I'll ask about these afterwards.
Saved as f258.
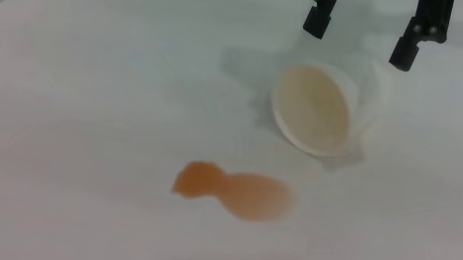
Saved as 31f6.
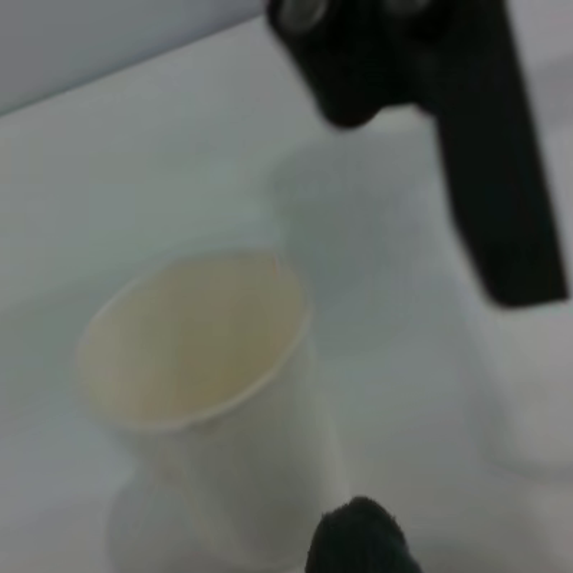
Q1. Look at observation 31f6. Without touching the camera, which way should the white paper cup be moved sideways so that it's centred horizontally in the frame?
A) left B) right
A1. B) right

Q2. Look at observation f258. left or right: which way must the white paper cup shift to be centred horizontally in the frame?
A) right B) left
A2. B) left

